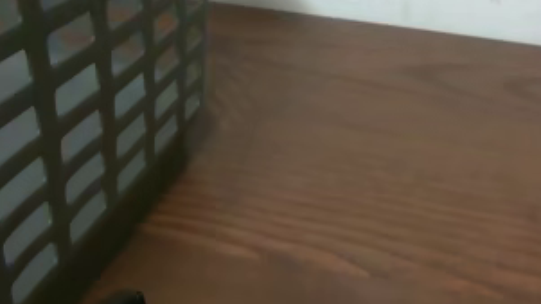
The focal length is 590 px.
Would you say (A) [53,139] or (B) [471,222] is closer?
(A) [53,139]

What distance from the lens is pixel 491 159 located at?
15.95 inches

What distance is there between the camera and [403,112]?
1.518 ft

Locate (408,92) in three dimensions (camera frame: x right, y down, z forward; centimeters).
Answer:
(11.9, -5.1, 48.7)

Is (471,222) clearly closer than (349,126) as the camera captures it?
Yes

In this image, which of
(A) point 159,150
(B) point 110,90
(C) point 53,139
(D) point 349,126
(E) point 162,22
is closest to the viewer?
(C) point 53,139

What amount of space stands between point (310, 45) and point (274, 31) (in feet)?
0.158

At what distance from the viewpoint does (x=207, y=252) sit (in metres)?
0.344

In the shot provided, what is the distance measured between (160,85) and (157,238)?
9.1 cm

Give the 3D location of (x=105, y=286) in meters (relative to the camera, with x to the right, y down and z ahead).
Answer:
(-0.082, 0.069, 0.328)

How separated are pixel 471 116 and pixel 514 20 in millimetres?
171

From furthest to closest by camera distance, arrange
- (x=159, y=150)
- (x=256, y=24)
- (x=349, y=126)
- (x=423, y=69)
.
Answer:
(x=256, y=24) > (x=423, y=69) > (x=349, y=126) > (x=159, y=150)

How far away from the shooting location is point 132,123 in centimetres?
30.4

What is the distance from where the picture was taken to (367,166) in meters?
0.405

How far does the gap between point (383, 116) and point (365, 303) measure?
0.621ft

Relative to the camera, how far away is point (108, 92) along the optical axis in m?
0.275

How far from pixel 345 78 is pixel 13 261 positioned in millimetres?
326

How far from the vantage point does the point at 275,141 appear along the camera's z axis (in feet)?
1.422

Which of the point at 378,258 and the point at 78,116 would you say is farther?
the point at 378,258

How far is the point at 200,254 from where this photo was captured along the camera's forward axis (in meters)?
0.343

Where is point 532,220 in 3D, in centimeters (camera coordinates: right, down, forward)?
(16.7, 4.5, 35.1)

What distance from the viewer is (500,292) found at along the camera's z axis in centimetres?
30.6

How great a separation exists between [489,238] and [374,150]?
113 millimetres
